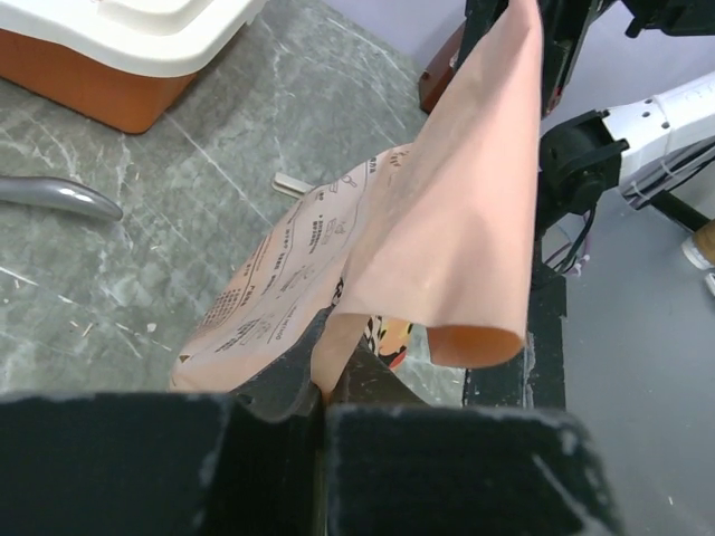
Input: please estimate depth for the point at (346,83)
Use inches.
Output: 22.7
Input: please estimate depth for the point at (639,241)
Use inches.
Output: 27.9
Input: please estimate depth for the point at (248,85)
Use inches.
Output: 19.1
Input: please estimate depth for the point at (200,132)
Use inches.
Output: 16.5
